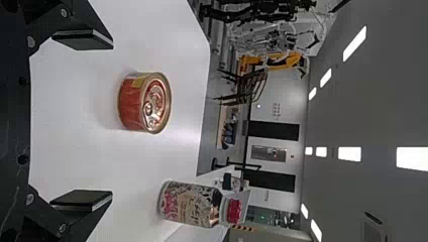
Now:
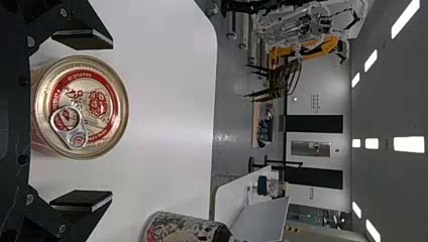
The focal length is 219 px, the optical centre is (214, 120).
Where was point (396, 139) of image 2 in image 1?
[340, 149]
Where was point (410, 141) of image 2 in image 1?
[351, 151]
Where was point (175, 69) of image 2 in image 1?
[184, 77]
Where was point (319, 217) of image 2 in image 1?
[271, 218]
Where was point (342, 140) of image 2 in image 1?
[297, 147]
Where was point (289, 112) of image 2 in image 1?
[252, 118]
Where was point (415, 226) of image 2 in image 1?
[348, 223]
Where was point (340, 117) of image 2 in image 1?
[297, 126]
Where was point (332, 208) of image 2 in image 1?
[284, 209]
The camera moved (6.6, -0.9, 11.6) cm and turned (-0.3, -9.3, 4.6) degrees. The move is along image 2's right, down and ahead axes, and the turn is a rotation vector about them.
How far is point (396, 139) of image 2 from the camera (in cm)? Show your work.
Match in image 1: (340, 149)
Lens distortion: small
Corrected for the turn = (340, 149) rotated by (0.3, 9.3, -4.6) degrees = (395, 138)
Disparity in x = 395 - 396 = -1 px, too small to triangulate
Depth ≈ 456.5 cm
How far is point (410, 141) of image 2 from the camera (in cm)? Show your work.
Match in image 1: (351, 151)
Lens distortion: small
Corrected for the turn = (351, 151) rotated by (0.3, 9.3, -4.6) degrees = (409, 140)
Disparity in x = 409 - 410 = -1 px, too small to triangulate
Depth ≈ 395.0 cm
